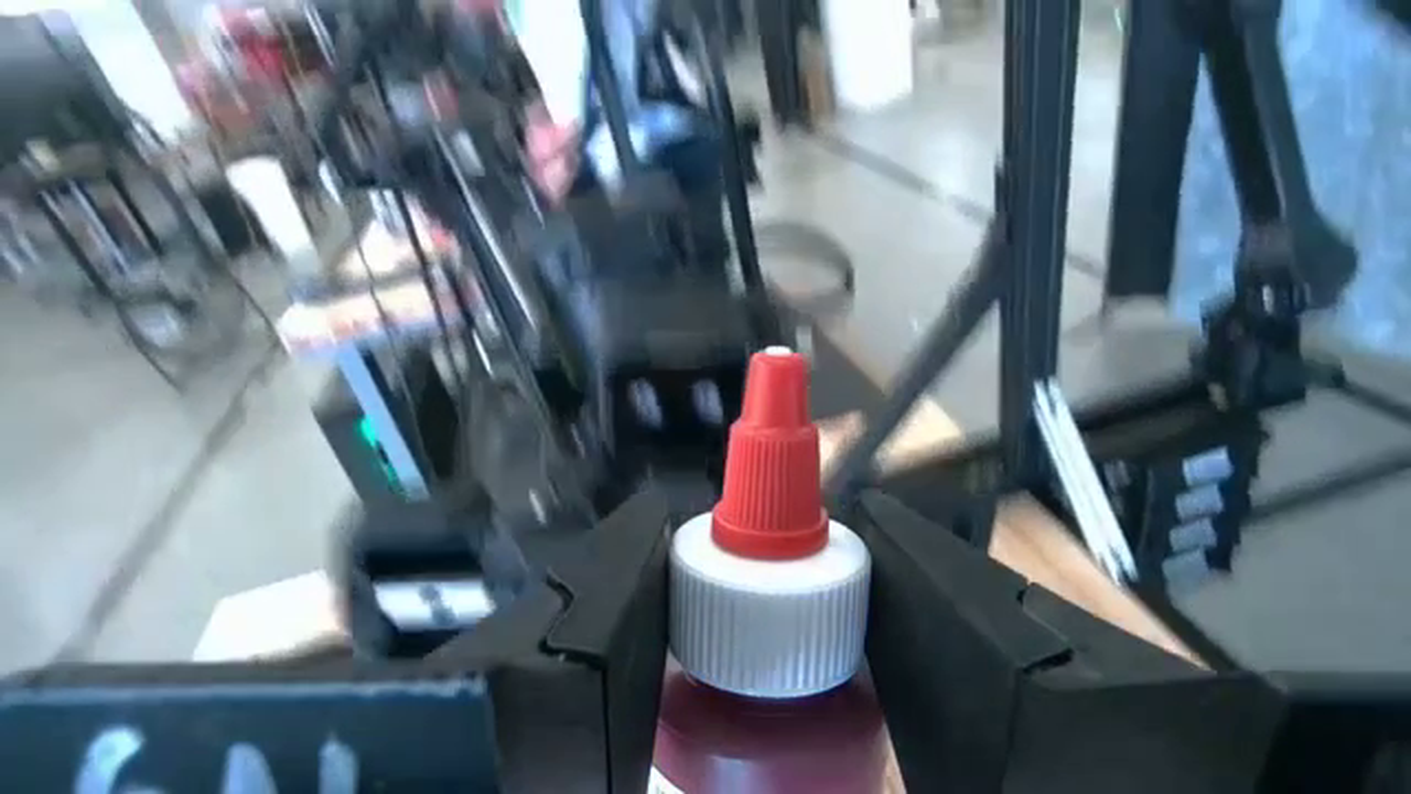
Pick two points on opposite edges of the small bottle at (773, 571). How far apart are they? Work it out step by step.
Actual size ~ 2.4 cm
Edges: (671, 571), (869, 571)
Size in pixels = 869 - 671 = 198 px
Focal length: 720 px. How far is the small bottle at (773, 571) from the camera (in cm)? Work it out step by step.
Depth = focal length * actual size / size in pixels = 720 * 2.4 / 198 = 8.7 cm
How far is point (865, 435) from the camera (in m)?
0.587
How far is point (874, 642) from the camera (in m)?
0.094
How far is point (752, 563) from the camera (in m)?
0.086
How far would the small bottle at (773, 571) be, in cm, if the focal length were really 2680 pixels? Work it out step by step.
Depth = focal length * actual size / size in pixels = 2680 * 2.4 / 198 = 32.5 cm
